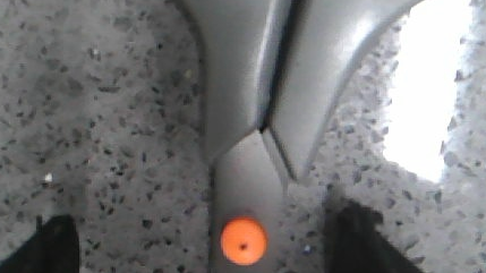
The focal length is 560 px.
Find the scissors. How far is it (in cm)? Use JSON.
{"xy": [290, 22], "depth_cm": 11.8}
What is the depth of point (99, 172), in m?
0.133
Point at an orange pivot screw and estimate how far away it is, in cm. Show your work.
Location: (245, 239)
Endpoints: (244, 218), (244, 265)
Size in the image = 265 − 218 = 47 px
True size ≈ 1.0 cm
Depth = focal length × true size / size in the image = 560 × 1.0 / 47 = 11.9 cm
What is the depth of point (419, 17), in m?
0.122
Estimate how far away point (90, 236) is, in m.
0.135
